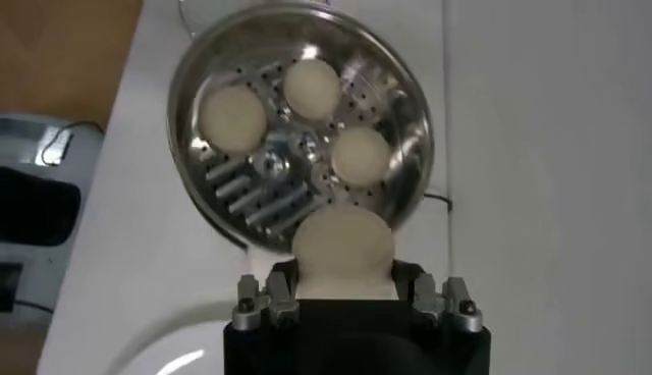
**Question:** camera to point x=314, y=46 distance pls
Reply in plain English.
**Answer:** It's about 17.6 inches away.

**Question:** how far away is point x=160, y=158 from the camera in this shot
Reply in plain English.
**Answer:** It's 20.7 inches away.

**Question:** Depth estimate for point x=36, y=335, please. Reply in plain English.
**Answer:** Somewhere near 38.2 inches.

